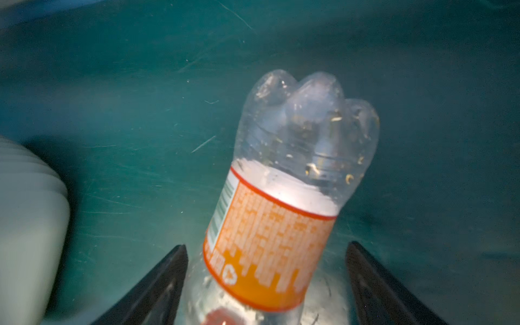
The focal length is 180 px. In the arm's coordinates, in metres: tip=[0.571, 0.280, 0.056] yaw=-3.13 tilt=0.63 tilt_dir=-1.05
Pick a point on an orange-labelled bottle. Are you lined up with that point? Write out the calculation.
Orange-labelled bottle: pixel (270, 239)
Spot straight below the gripper: (259, 253)
Offset right in the picture ≈ 0.013 m
Offset up in the picture ≈ 0.016 m
Picture right, in the arm's axes = (cos(yaw), sin(yaw)) = (cos(-3.13), sin(-3.13)) = (-1.000, -0.012)
Picture up, in the arm's axes = (-sin(yaw), cos(yaw)) = (0.012, -1.000)
Move = offset right × picture right + offset up × picture up = 0.013 × (-1.000, -0.012) + 0.016 × (0.012, -1.000) = (-0.013, -0.016) m
Goal = tip + move = (0.571, 0.280) + (-0.013, -0.016) = (0.558, 0.264) m
Distance to move = √((-0.013)² + (-0.016)²) = 0.021 m
Lined up (within 0.02 m)? 0.021 ≥ 0.02, so no
